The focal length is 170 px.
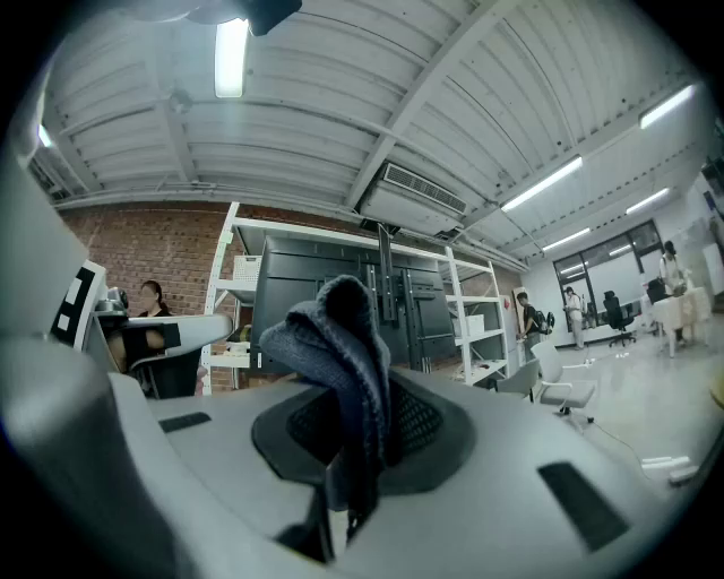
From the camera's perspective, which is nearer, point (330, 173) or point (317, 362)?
point (317, 362)

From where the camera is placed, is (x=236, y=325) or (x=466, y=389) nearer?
(x=466, y=389)

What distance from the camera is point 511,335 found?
1979 mm

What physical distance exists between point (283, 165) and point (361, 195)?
96.1cm

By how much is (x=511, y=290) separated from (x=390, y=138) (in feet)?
15.043

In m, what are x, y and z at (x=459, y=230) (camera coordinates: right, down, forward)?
(1.447, -0.869, 2.382)

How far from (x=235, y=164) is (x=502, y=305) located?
3858 millimetres

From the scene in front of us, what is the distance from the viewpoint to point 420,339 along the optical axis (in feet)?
3.075

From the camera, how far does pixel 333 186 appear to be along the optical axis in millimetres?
1940

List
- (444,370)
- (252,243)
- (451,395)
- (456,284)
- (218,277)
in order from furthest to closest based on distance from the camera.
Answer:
1. (444,370)
2. (456,284)
3. (252,243)
4. (218,277)
5. (451,395)

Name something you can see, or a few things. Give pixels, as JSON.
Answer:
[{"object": "cloth", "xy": [338, 338]}]

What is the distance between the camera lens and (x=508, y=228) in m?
2.694

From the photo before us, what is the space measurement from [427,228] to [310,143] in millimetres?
1826

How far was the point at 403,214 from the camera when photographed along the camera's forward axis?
2033 mm

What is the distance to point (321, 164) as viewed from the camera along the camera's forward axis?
1.628 m

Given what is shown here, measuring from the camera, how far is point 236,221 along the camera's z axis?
0.913 meters

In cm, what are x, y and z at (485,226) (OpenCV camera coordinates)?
(221.9, -110.6, 270.2)

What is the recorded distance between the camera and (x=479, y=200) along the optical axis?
83.08 inches
